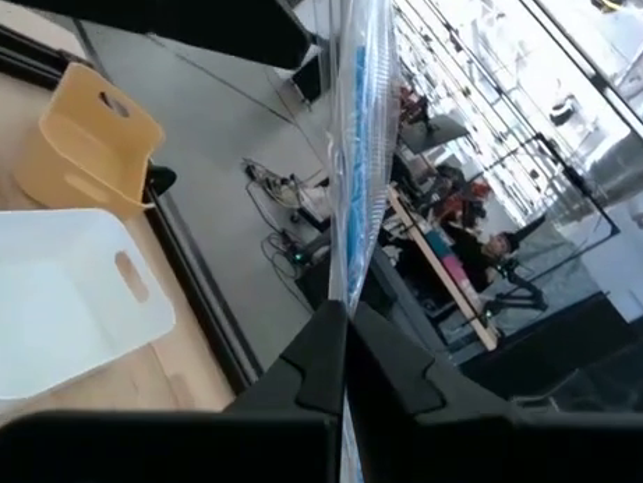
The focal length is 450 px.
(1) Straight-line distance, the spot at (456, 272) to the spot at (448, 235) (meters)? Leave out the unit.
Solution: 0.441
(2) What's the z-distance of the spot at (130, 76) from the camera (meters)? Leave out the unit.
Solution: 3.028
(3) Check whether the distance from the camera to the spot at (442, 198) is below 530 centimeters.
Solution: Yes.
